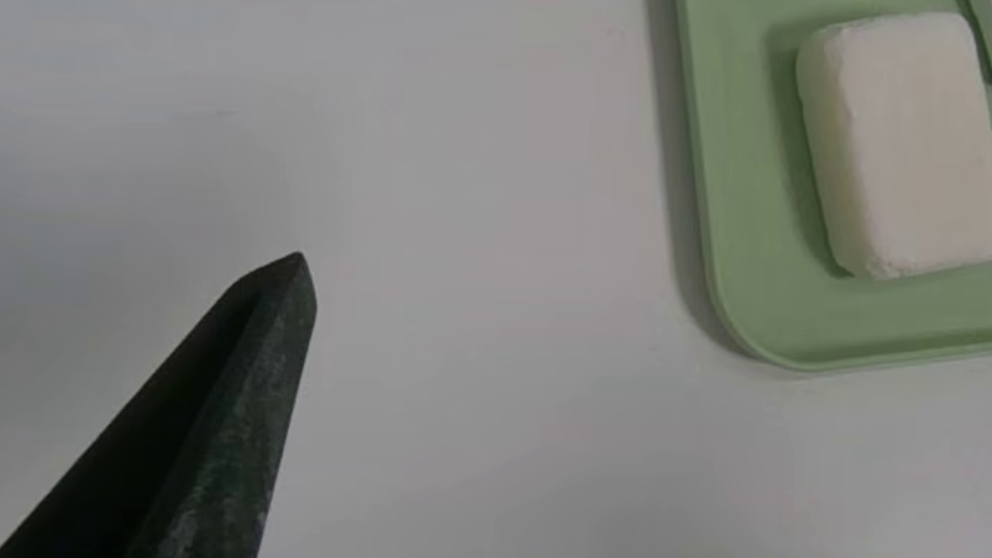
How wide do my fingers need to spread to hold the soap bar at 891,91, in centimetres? About 6.1 centimetres.
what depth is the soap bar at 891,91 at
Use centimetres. About 30.6 centimetres.
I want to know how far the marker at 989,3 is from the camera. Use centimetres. About 33.8 centimetres.
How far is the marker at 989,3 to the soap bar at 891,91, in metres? About 0.069 metres.
